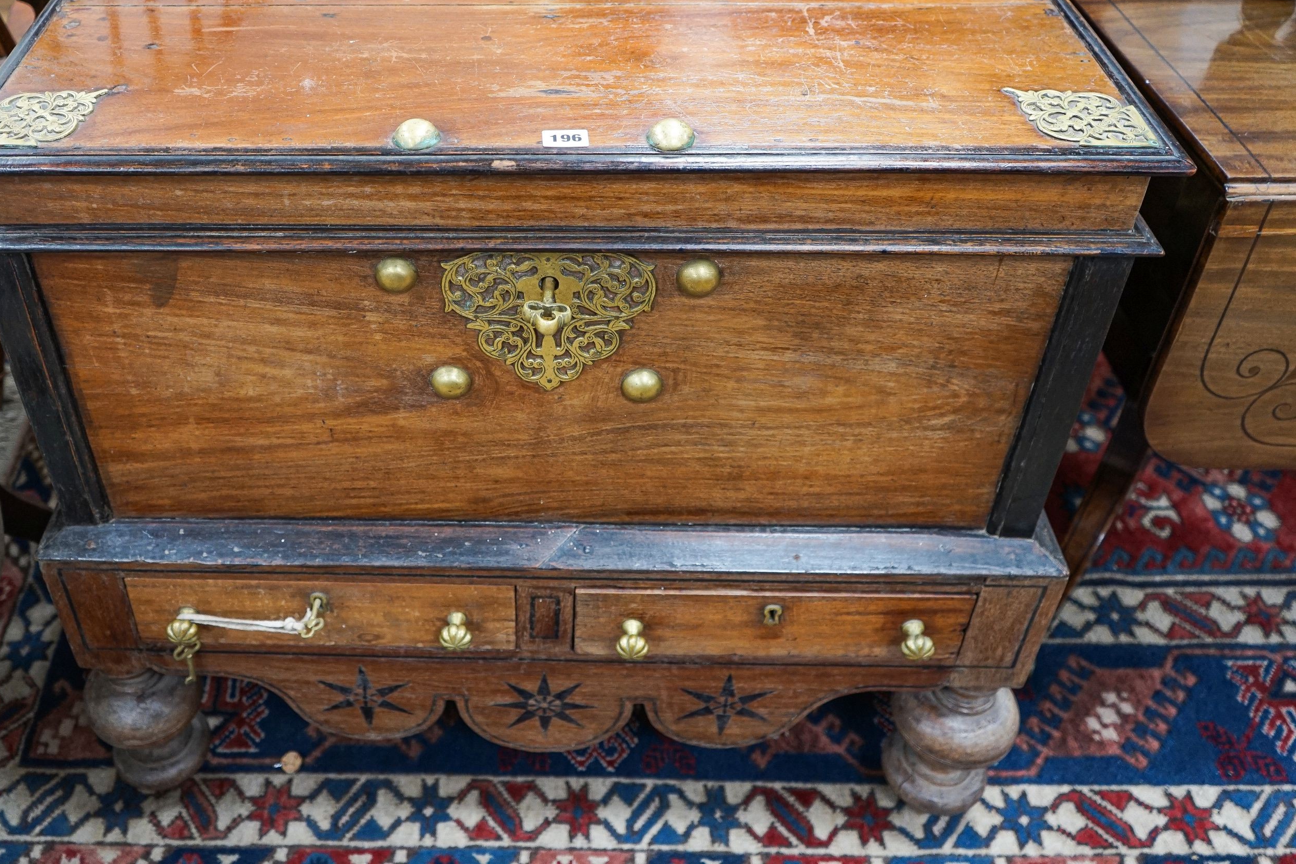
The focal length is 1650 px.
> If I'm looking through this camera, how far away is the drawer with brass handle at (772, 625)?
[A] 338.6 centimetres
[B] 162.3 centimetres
[B] 162.3 centimetres
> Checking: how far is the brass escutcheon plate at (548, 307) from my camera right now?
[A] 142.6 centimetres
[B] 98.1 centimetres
[A] 142.6 centimetres
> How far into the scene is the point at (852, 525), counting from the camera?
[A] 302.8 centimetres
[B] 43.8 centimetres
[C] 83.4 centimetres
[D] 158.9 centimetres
[D] 158.9 centimetres
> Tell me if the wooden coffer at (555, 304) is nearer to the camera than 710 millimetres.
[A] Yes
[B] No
[B] No
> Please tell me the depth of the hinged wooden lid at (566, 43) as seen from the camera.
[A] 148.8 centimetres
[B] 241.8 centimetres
[A] 148.8 centimetres
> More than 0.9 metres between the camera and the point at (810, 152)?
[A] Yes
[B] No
[A] Yes
